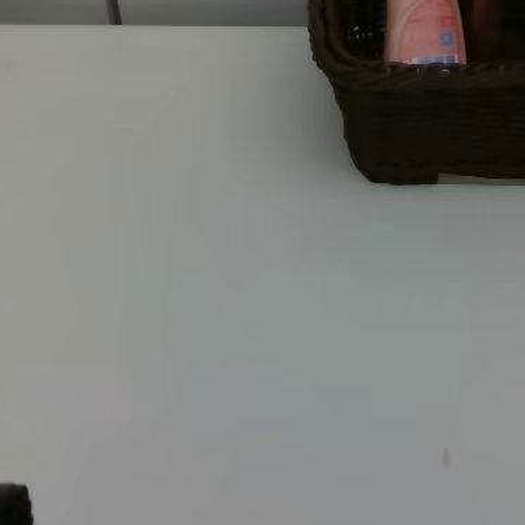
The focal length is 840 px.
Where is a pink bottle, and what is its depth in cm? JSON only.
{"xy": [426, 34], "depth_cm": 55.3}
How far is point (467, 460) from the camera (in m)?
0.413
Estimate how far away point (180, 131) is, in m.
0.581
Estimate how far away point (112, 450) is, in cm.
41.8
